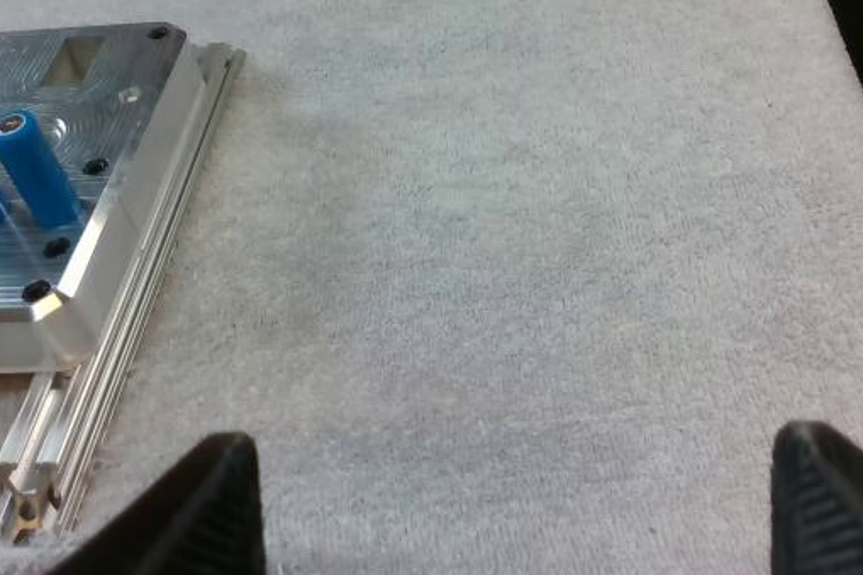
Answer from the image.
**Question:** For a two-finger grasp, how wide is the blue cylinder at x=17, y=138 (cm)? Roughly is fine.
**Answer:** 2 centimetres

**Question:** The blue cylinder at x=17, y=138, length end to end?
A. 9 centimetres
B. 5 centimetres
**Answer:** B. 5 centimetres

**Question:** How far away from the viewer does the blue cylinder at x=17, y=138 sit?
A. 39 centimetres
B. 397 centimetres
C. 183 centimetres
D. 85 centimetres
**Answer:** A. 39 centimetres

